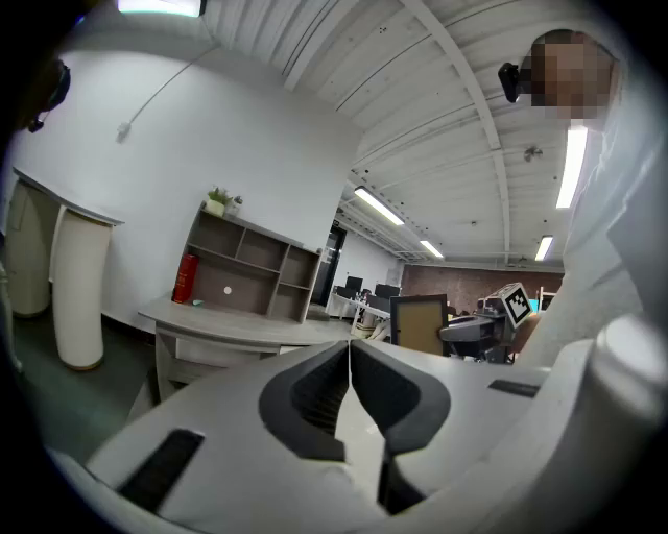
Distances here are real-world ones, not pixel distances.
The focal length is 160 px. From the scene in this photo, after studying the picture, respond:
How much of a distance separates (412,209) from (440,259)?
9.803 feet

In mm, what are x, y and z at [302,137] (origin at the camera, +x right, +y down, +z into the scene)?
(-340, -1143, 1161)

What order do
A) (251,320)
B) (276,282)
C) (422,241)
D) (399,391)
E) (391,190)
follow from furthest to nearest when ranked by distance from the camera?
(422,241) > (391,190) > (276,282) > (251,320) > (399,391)

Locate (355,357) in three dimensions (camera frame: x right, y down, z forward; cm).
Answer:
(1.0, 6.4, 9.8)

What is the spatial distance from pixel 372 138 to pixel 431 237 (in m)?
3.156

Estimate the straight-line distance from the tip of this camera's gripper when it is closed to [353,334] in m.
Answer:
3.818

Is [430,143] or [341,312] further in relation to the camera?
[341,312]

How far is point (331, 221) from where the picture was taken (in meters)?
1.402

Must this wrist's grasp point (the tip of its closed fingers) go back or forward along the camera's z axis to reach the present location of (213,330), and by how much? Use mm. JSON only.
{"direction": "forward", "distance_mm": 537}

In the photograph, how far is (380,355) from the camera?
82 mm

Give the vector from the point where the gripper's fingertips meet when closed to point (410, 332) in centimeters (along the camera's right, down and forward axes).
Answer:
(12.0, 7.0, 14.8)

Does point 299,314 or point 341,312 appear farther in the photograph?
point 341,312

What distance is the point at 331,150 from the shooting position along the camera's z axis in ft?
4.409

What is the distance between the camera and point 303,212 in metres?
1.233

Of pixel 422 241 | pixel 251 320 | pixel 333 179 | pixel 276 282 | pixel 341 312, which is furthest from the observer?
pixel 341 312

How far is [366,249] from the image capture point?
4888mm

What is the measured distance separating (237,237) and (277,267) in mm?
362

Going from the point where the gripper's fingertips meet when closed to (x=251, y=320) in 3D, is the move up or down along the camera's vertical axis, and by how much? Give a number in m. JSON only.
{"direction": "down", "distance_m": 0.328}

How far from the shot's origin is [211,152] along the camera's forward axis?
2.561 feet

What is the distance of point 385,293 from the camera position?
345.7cm

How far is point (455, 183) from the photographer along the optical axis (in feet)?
6.322

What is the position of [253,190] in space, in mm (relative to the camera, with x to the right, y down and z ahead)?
(-628, -538, 990)

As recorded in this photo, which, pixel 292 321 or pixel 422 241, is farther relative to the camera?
pixel 422 241

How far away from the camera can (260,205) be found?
1033 millimetres

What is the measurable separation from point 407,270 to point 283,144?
571.7 cm

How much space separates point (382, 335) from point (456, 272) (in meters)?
3.727

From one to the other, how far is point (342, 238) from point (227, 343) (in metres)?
4.018
